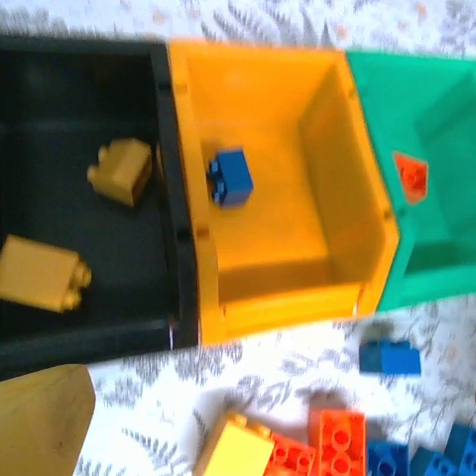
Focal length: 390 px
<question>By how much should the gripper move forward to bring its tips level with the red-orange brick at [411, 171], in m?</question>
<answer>0.246 m</answer>
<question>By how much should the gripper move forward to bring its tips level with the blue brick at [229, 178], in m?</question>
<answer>0.183 m</answer>
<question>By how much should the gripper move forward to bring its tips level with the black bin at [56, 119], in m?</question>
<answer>0.205 m</answer>
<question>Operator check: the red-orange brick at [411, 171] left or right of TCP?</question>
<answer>Right</answer>
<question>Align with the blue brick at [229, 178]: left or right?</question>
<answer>Left</answer>
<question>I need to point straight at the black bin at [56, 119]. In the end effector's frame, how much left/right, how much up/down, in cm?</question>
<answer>Left by 15.6 cm and up by 3.0 cm</answer>
